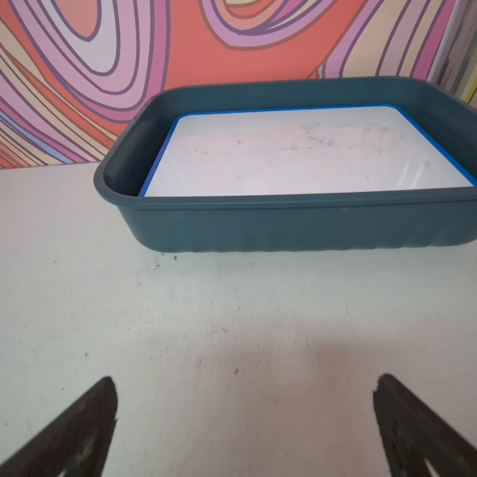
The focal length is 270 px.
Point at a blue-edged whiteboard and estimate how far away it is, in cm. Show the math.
Pixel: (353, 148)
Opposite edges: (158, 156), (438, 145)
Apparent span = sqrt((438 - 158)^2 + (156 - 145)^2) = 280 px
Physical span ≈ 30.3 cm
Depth = focal length * physical span / apparent span = 270 * 30.3 / 280 = 29.2 cm
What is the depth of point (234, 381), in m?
0.177
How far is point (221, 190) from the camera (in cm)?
24.8
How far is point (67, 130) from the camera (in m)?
0.396
